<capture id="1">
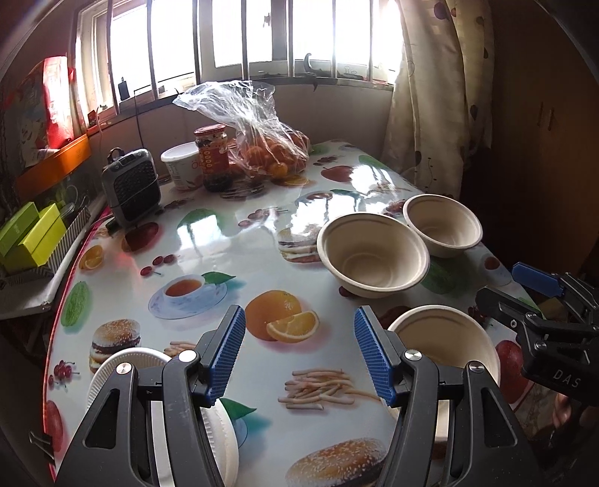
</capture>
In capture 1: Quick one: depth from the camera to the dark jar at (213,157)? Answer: about 40.1 centimetres
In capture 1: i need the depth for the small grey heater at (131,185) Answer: about 32.8 centimetres
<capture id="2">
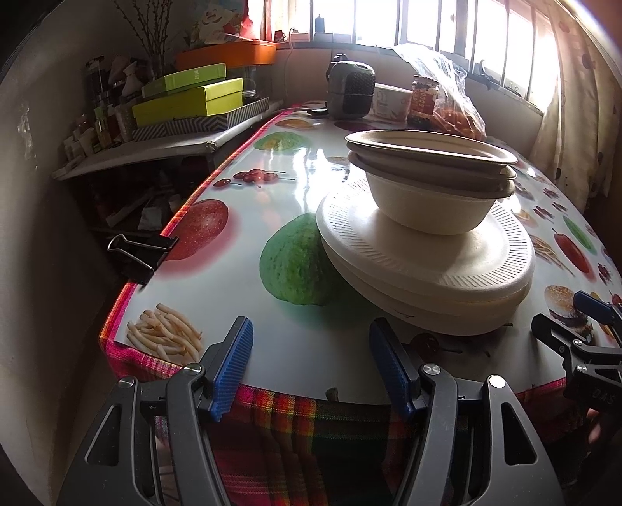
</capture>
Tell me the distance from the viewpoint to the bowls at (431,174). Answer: about 10.5 centimetres
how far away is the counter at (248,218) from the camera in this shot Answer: about 19.3 centimetres
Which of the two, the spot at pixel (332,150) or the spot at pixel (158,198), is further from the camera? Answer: the spot at pixel (158,198)
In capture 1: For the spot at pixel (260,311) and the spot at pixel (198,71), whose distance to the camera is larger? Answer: the spot at pixel (198,71)
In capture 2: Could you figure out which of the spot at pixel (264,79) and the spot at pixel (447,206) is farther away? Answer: the spot at pixel (264,79)
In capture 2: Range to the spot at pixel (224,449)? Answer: about 9.1 centimetres
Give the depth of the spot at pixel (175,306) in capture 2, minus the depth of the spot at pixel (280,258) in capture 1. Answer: -17.2 centimetres
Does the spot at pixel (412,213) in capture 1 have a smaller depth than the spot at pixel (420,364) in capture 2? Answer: no
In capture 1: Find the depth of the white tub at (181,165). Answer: about 41.5 centimetres
